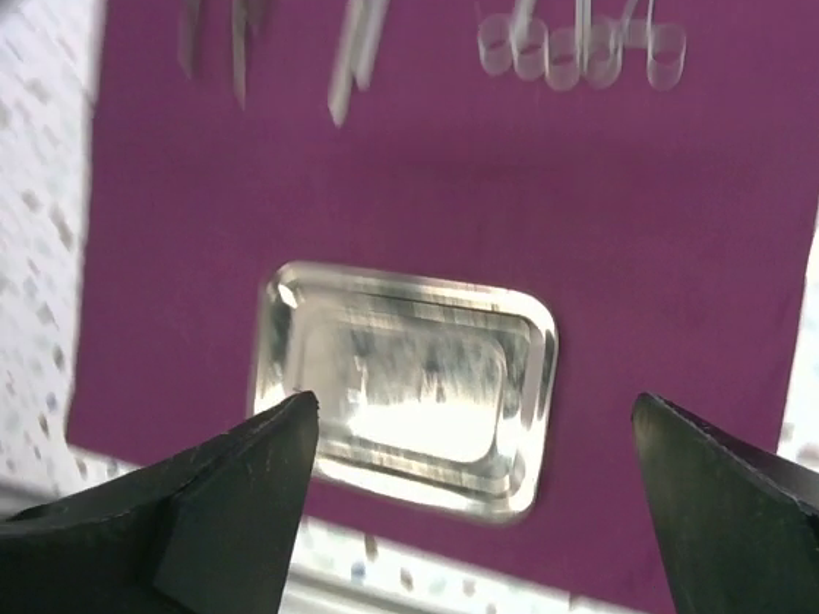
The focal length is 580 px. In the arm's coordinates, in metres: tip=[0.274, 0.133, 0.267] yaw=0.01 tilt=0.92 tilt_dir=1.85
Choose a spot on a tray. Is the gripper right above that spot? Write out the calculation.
Tray: pixel (430, 373)
Going straight down, the gripper lands at: (599, 365)
Offset right in the picture ≈ -0.123 m
Offset up in the picture ≈ -0.009 m
Picture right, in the arm's axes = (cos(yaw), sin(yaw)) = (cos(0.01), sin(0.01)) = (1.000, 0.010)
Picture up, in the arm's axes = (-sin(yaw), cos(yaw)) = (-0.010, 1.000)
Move = offset right · picture right + offset up · picture up = -0.123 · (1.000, 0.010) + (-0.009) · (-0.010, 1.000) = (-0.123, -0.010) m
Goal = tip + move = (0.274, 0.133) + (-0.123, -0.010) = (0.151, 0.123) m
Distance to move = √((-0.123)² + (-0.010)²) = 0.123 m
Lined up (within 0.02 m)? 0.123 ≥ 0.02, so no
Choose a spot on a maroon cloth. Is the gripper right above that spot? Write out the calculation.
Maroon cloth: pixel (651, 212)
Going straight down, the gripper lands at: (599, 365)
Offset right in the picture ≈ 0.034 m
Offset up in the picture ≈ 0.101 m
Picture right, in the arm's axes = (cos(yaw), sin(yaw)) = (cos(0.01), sin(0.01)) = (1.000, 0.010)
Picture up, in the arm's axes = (-sin(yaw), cos(yaw)) = (-0.010, 1.000)
Move = offset right · picture right + offset up · picture up = 0.034 · (1.000, 0.010) + 0.101 · (-0.010, 1.000) = (0.033, 0.101) m
Goal = tip + move = (0.274, 0.133) + (0.033, 0.101) = (0.307, 0.234) m
Distance to move = √(0.033² + 0.101²) = 0.106 m
Lined up (within 0.02 m)? 0.106 ≥ 0.02, so no
